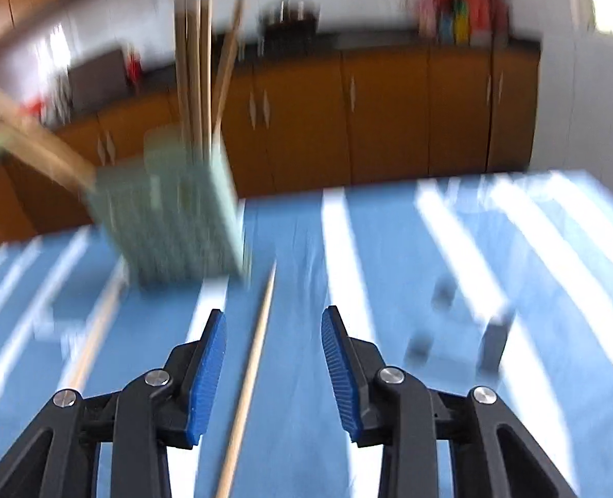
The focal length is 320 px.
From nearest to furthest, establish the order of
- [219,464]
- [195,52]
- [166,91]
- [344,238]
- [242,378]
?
[195,52] < [219,464] < [242,378] < [344,238] < [166,91]

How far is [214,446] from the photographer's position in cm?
19.1

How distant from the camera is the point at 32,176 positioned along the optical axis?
1238 millimetres

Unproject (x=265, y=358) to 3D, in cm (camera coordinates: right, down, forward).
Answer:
(-3.3, 9.1, 25.3)

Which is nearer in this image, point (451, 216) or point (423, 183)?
point (451, 216)

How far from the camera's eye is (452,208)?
0.394 m

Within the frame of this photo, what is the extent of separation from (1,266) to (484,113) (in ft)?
6.355

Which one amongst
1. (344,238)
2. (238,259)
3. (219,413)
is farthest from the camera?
(344,238)

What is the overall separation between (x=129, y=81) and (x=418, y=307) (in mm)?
1972

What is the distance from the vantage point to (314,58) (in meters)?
1.158

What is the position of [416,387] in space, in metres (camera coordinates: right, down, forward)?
(0.030, 0.036, 0.075)

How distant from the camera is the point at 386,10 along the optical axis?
4.826ft

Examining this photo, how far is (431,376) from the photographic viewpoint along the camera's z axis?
0.220 meters

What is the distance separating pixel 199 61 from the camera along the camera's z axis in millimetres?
156

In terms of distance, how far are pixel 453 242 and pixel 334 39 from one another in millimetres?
1693

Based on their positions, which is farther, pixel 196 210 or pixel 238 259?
pixel 238 259

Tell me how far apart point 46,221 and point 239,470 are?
197.1cm

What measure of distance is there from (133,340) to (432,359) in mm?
277

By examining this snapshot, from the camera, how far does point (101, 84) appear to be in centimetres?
144.4

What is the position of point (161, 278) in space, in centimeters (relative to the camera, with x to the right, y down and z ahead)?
(-14.7, 3.2, 30.2)

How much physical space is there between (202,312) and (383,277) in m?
0.184

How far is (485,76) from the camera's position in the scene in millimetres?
1229

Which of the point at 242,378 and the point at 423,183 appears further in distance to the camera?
the point at 423,183
